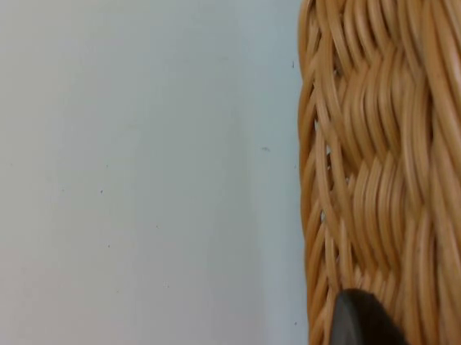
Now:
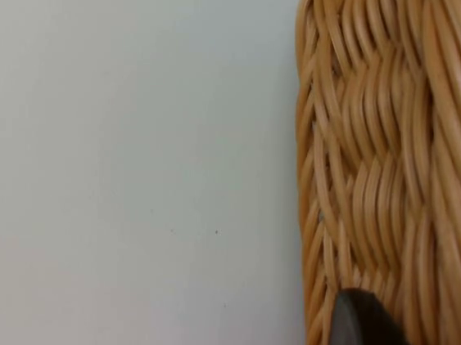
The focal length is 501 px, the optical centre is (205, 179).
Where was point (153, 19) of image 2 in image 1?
[43, 35]
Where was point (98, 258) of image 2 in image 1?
[0, 213]
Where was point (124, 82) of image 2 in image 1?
[20, 83]
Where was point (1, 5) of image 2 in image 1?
out of view
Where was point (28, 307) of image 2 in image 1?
out of view
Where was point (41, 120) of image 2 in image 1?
out of view
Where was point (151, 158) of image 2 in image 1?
[43, 139]
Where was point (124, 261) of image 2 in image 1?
[22, 215]
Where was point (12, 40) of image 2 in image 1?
out of view
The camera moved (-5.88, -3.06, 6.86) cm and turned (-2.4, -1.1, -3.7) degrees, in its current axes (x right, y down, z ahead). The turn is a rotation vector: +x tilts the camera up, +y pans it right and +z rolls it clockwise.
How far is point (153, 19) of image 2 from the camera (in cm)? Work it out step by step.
Same point in image 1: (43, 35)
Lens distortion: small
With the camera's turn undone = (43, 35) rotated by (2.4, 1.1, 3.7) degrees = (62, 3)
Parallax in x = 62 − 153 = -91 px
Pixels from centre = 62 − 205 = -143 px
Depth = (focal length × move right − pixels from centre × move ahead) ÷ parallax = (501 × (-5.88) − (-143) × 6.86) ÷ (-91) = (-2945.88 − (-980.98)) ÷ (-91) = -1964.9 ÷ (-91) = 21.6 cm
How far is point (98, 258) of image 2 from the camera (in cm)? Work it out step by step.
Same point in image 1: (0, 213)
Lens distortion: small
With the camera's turn undone = (0, 213) rotated by (2.4, 1.1, 3.7) degrees = (10, 179)
Parallax in x = 10 − 98 = -88 px
Pixels from centre = 10 − 205 = -195 px
Depth = (focal length × move right − pixels from centre × move ahead) ÷ parallax = (501 × (-5.88) − (-195) × 6.86) ÷ (-88) = (-2945.88 − (-1337.7)) ÷ (-88) = -1608.18 ÷ (-88) = 18.3 cm
